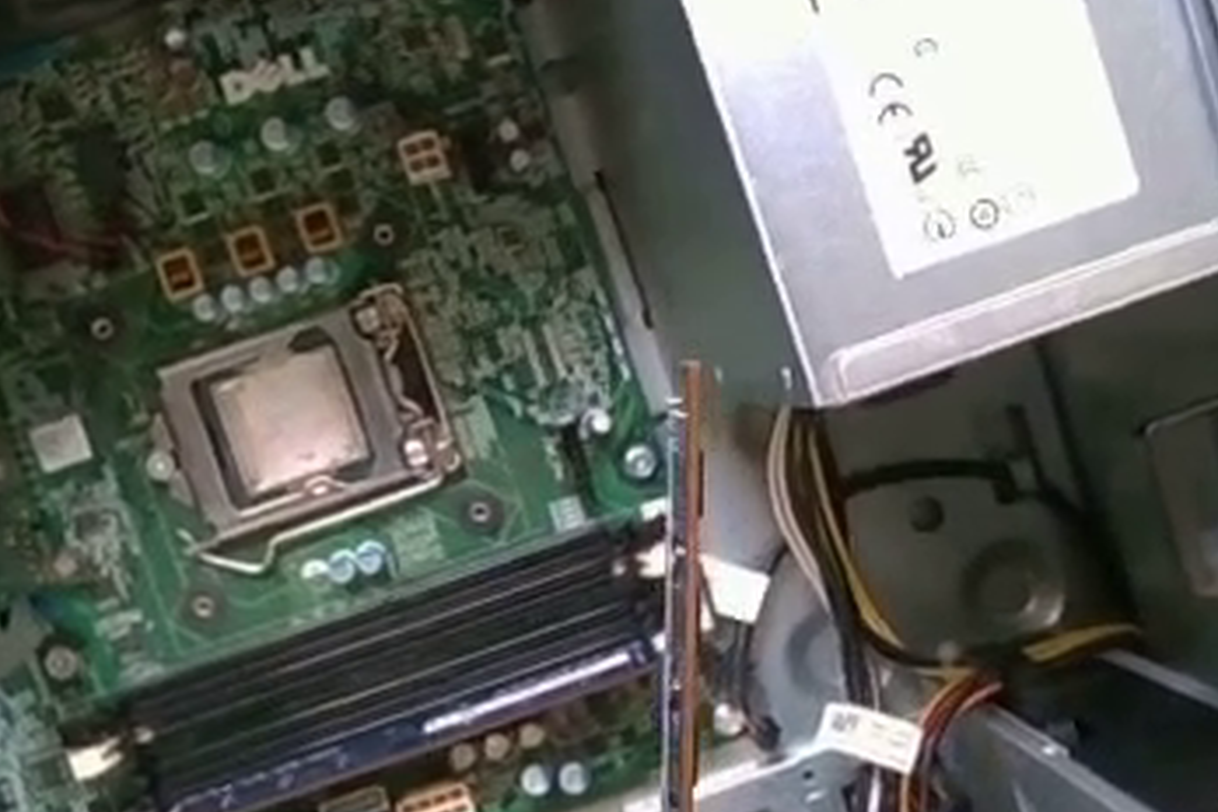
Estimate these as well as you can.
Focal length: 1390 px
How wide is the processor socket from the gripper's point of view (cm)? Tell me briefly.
Side to side, the width of the processor socket is about 6.6 centimeters.

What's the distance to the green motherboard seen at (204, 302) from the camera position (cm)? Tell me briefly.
The z-distance from the camera to the green motherboard seen at (204, 302) is 34.3 centimeters.

